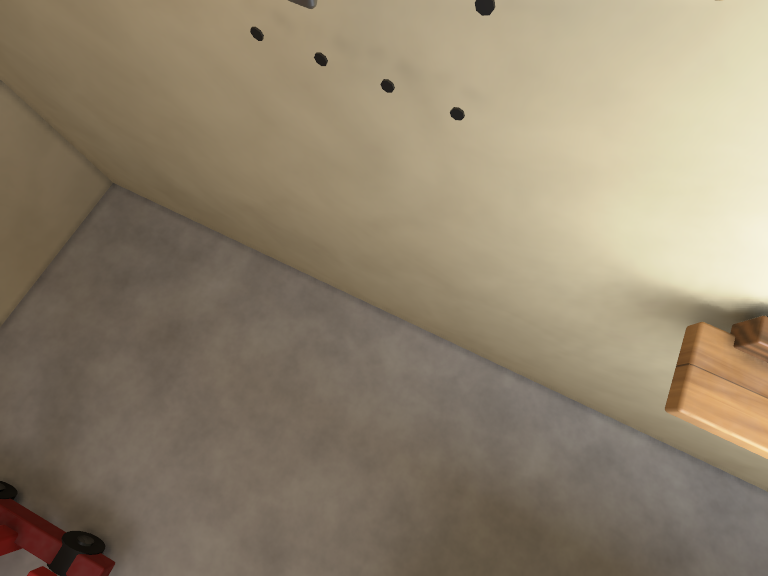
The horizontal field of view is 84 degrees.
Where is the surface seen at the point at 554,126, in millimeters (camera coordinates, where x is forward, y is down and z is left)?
(687, -260, -275)

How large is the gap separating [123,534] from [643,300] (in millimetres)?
2294

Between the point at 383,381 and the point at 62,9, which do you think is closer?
the point at 62,9

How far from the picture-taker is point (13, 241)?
208.3 cm

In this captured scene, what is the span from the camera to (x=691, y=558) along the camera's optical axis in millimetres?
1930

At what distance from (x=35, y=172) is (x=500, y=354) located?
7.807ft

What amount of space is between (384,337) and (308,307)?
1.429ft

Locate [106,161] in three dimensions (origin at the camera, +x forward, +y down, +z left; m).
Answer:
(2.130, -0.633, 1.388)

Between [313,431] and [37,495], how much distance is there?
1.294m

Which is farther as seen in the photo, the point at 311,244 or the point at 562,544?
the point at 562,544

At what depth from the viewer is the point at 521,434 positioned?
2.084 metres

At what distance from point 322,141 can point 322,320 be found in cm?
132.5

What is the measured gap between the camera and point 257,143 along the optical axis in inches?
47.69

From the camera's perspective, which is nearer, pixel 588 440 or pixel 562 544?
pixel 562 544

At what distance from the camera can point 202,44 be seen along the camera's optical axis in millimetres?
916

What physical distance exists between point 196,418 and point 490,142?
1940 millimetres

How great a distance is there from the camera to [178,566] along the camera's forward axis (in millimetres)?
1894

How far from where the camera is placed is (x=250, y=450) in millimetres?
2045

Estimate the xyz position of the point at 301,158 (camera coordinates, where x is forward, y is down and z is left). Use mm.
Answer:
(1172, -357, 227)

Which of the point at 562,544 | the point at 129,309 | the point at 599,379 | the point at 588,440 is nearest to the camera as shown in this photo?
the point at 599,379

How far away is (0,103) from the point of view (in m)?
1.778

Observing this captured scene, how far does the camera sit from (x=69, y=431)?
2.061 m

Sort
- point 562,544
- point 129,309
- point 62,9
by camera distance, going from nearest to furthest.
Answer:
point 62,9, point 562,544, point 129,309
